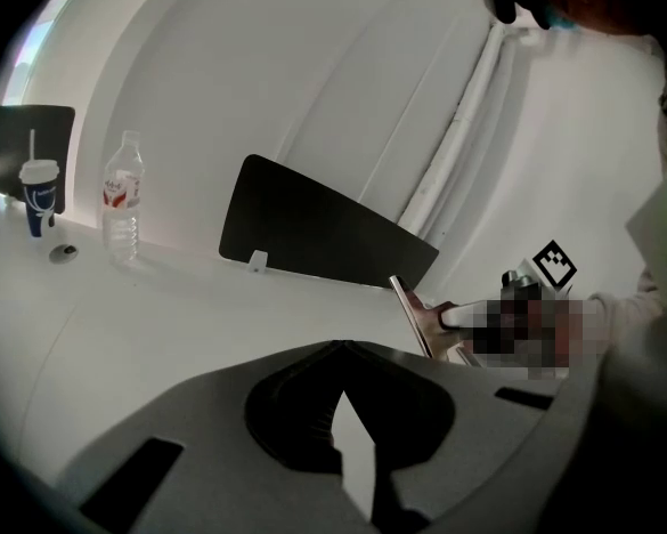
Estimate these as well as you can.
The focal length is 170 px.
How far into the scene is the spot at column 461, row 237, counting from the camera? Use a full sentence.
=> Looking through the camera, the spot at column 461, row 237 is about 0.95 metres away.
Give me the direct distance from the spot at column 398, row 267 to the spot at column 461, row 237. Use a full sentence.
=> In the real scene, the spot at column 398, row 267 and the spot at column 461, row 237 are separated by 0.67 metres, point to point.
Could you tell me how far apart the spot at column 429, row 199 and the spot at column 247, row 314 really are? Use a full sentence.
=> Measured in 3D, the distance from the spot at column 429, row 199 to the spot at column 247, row 314 is 0.85 metres.
The spot at column 429, row 199 nearer to the lens than the spot at column 237, row 283? (Y/N)
=> N.
what is distance of the spot at column 371, row 120 to the camera
Use a full sentence.
=> The distance between the lens and the spot at column 371, row 120 is 0.54 metres.
So how far away from us is the spot at column 398, row 267 in this picture? Use a full sentence.
=> The camera sees the spot at column 398, row 267 at a depth of 0.65 metres.
At what distance from the camera does the spot at column 371, row 131 appear? Use a full sentence.
=> Looking through the camera, the spot at column 371, row 131 is about 0.56 metres away.
What depth does the camera see the spot at column 247, row 314 at? Use a full sentence.
=> The spot at column 247, row 314 appears at a camera distance of 0.29 metres.
